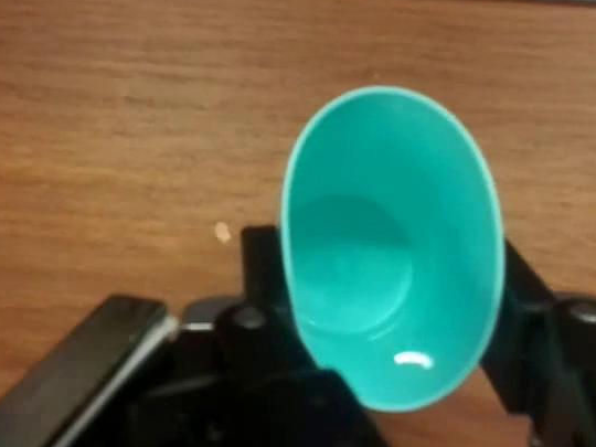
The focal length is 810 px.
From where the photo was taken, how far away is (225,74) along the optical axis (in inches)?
9.01

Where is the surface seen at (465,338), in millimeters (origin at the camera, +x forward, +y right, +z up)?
(161, 32, -22)

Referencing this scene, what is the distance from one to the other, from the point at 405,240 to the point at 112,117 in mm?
93

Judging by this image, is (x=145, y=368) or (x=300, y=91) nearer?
(x=145, y=368)

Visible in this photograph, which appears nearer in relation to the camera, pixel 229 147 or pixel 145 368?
pixel 145 368

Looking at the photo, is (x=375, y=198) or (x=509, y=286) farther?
(x=375, y=198)

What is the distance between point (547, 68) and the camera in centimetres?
23.2

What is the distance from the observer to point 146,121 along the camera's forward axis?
0.740ft

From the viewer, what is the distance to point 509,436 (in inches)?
8.40

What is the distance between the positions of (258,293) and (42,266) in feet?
0.328

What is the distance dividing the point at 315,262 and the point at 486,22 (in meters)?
0.097

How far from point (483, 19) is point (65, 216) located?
0.131 meters

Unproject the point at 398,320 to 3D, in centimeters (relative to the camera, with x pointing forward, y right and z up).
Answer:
(18.1, 2.2, -2.1)

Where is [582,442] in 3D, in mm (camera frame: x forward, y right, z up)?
(111, 37, -29)

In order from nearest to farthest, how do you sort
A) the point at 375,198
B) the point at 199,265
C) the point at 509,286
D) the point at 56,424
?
the point at 56,424
the point at 509,286
the point at 375,198
the point at 199,265

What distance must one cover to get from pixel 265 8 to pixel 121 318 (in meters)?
0.136

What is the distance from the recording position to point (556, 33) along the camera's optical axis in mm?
234

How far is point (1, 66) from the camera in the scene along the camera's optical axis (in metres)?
0.227

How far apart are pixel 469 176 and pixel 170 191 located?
0.093m

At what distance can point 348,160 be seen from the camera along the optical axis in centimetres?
17.4

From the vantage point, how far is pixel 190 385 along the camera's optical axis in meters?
0.118

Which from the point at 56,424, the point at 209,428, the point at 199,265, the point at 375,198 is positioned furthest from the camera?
the point at 199,265

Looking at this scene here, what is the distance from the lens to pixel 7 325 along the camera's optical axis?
0.215 meters
